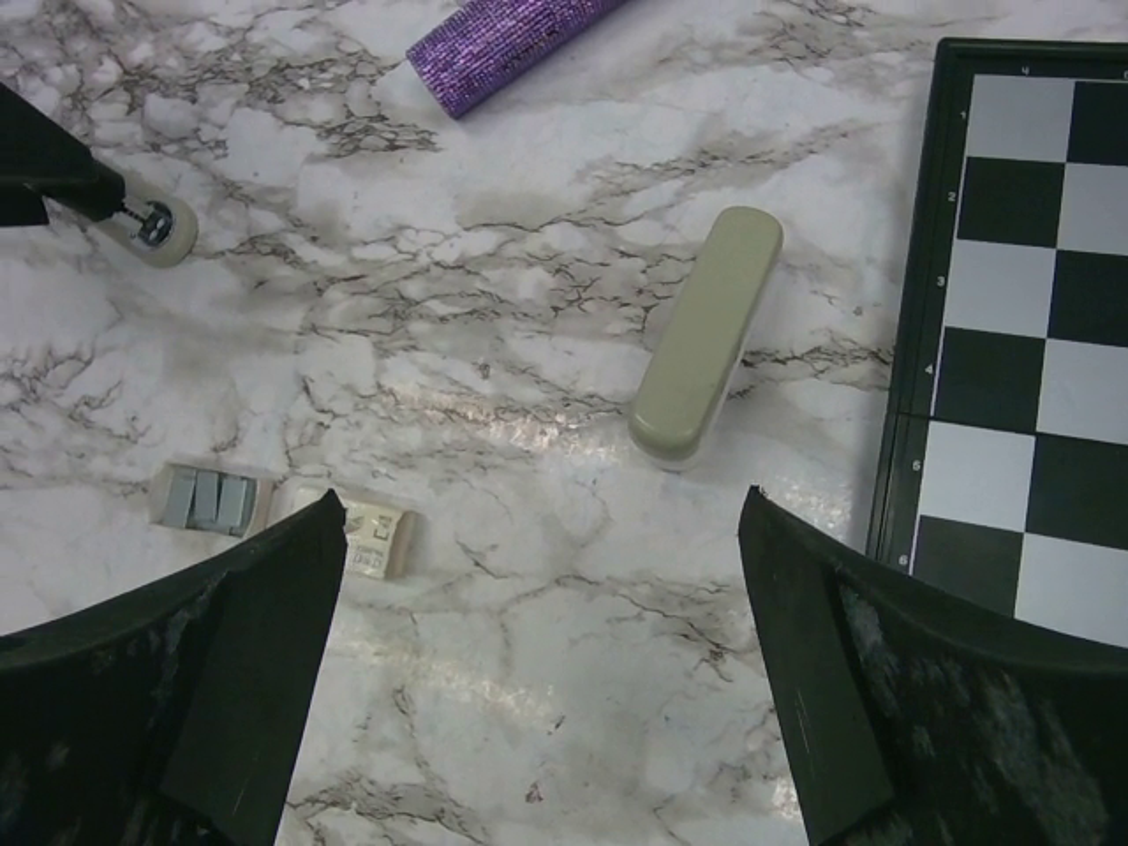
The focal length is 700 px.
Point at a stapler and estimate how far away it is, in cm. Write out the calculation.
Pixel: (705, 335)
Opposite edges: (655, 456), (756, 210)
Size in pixels = sqrt((756 - 655)^2 + (456 - 210)^2) = 266 px
Real size ≈ 10.4 cm
Distance from the camera = focal length * real size / size in pixels = 700 * 10.4 / 266 = 27.4 cm
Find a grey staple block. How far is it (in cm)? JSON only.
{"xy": [212, 501], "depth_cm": 32.4}
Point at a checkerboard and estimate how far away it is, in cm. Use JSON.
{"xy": [1030, 300], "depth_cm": 25.8}
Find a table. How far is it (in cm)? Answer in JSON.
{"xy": [529, 705], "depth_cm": 29.2}
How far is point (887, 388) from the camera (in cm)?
28.3
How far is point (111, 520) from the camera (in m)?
0.348
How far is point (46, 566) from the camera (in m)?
0.351
